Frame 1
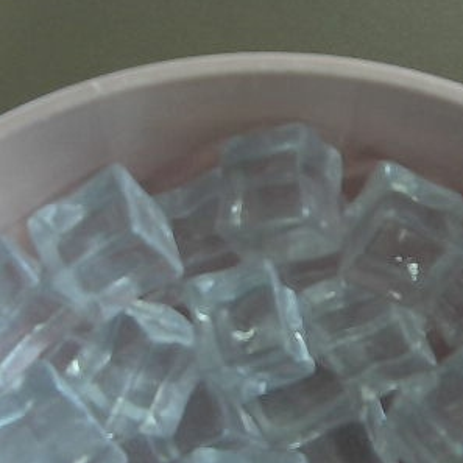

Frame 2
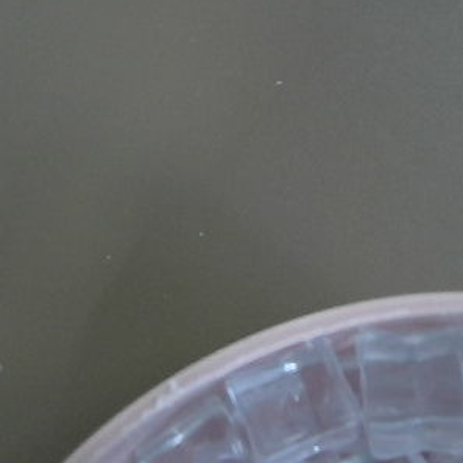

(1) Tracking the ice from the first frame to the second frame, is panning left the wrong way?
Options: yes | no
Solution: yes
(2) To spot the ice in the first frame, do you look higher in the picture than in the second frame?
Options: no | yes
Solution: yes
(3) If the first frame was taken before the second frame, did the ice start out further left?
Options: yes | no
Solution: yes
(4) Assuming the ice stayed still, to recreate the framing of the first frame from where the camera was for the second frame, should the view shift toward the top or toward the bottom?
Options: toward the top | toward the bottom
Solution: toward the bottom
